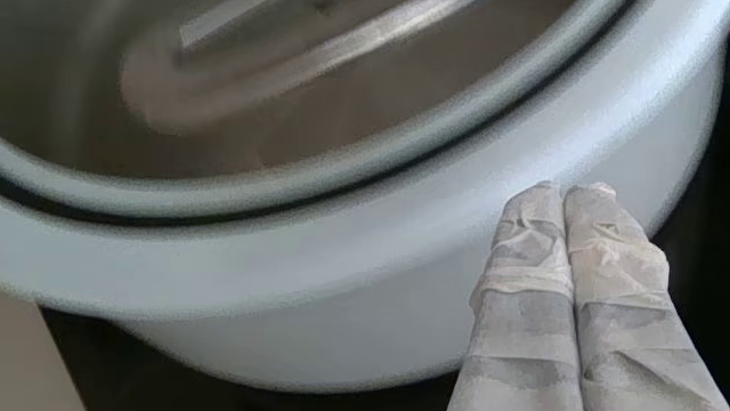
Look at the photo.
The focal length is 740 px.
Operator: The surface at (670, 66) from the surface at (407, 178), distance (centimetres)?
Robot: Measured in 3D, the distance from the surface at (670, 66) to the surface at (407, 178) is 7.6 cm.
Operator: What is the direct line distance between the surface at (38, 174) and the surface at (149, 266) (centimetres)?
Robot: Measured in 3D, the distance from the surface at (38, 174) to the surface at (149, 266) is 5.4 cm.
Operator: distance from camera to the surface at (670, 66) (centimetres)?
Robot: In camera coordinates, the surface at (670, 66) has a depth of 19.1 cm.
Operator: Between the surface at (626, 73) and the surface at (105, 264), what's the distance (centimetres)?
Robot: Straight-line distance, the surface at (626, 73) to the surface at (105, 264): 14.9 cm.
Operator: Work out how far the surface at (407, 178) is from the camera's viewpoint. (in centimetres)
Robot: The surface at (407, 178) is at a depth of 19.6 cm.
